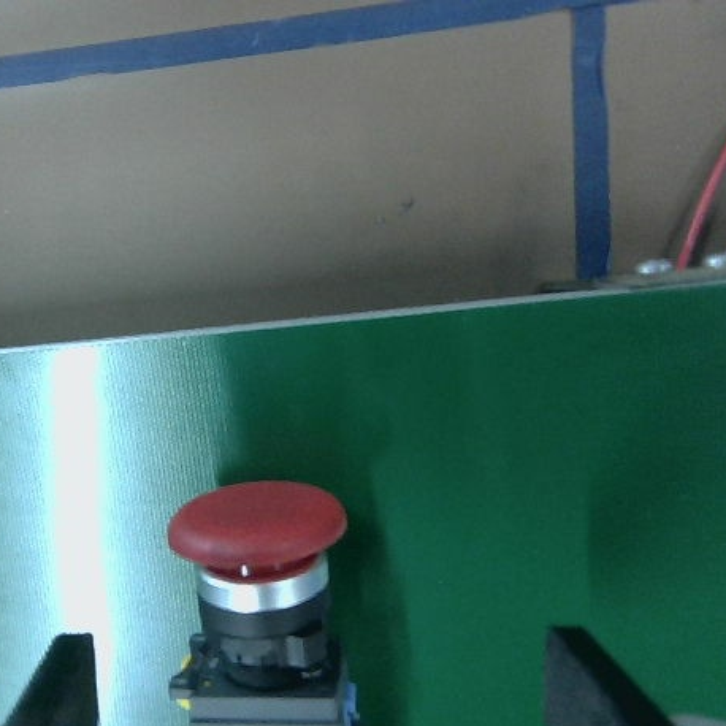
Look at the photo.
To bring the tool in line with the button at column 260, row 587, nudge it left.
